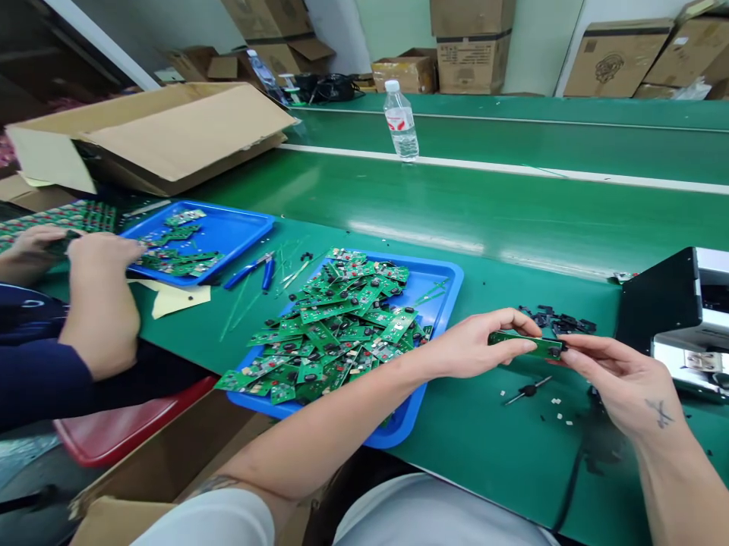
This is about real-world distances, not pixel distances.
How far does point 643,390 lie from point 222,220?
883 millimetres

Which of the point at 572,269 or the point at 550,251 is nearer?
the point at 572,269

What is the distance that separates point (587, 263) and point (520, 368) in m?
0.286

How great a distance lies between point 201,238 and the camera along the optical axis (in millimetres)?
719

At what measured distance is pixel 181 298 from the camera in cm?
60.2

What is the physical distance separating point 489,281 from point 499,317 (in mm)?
179

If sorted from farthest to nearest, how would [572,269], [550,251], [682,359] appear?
[550,251] > [572,269] > [682,359]

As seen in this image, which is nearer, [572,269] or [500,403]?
[500,403]

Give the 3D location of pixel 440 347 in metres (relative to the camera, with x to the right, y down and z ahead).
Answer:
(0.073, 0.098, 0.225)

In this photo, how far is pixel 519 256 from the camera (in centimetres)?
39.8

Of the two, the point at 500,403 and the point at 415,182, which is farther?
the point at 415,182

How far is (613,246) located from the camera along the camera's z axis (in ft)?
1.127

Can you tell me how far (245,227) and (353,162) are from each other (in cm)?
46.4

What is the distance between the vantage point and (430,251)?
469mm

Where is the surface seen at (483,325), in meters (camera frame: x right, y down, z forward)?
(0.120, 0.073, 0.224)

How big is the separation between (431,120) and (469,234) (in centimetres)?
104.0

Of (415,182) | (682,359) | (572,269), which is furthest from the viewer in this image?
(415,182)

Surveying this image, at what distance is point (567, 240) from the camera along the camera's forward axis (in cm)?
38.4

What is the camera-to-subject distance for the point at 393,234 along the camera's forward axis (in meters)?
0.533

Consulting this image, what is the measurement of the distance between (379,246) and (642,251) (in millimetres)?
524

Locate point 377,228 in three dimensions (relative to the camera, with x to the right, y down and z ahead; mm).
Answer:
(32, -135, 560)

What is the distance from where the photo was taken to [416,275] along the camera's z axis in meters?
0.434

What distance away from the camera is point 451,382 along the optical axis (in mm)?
305
